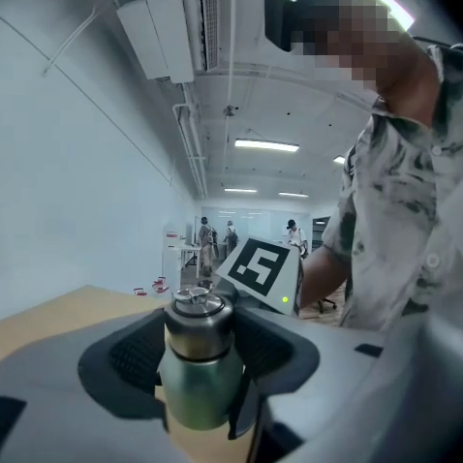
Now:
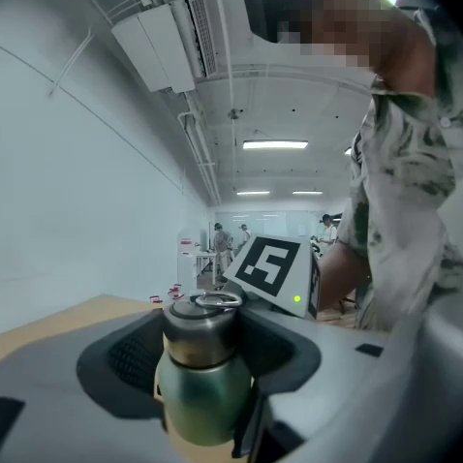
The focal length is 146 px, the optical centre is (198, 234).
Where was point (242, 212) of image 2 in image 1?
[228, 208]
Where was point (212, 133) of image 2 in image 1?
[205, 127]
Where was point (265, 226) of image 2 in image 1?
[250, 223]
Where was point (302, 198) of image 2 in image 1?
[288, 199]
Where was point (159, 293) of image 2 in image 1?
[143, 286]
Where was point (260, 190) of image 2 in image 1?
[247, 188]
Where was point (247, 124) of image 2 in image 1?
[241, 122]
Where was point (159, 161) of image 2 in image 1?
[149, 151]
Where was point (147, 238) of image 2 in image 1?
[133, 230]
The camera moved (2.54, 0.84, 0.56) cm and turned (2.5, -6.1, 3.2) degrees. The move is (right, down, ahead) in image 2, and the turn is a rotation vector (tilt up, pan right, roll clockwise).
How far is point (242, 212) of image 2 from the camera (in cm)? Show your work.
Match in image 1: (228, 208)
Lens distortion: small
Without the rotation = (228, 208) rotated by (-2.5, 6.1, -3.2) degrees = (243, 212)
Disparity in x = 243 - 242 = 1 px, too small to triangulate
Depth by eye: about 592.8 cm
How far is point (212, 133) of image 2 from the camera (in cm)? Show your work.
Match in image 1: (205, 127)
Lens distortion: too large to triangulate
Depth by eye: about 331.5 cm
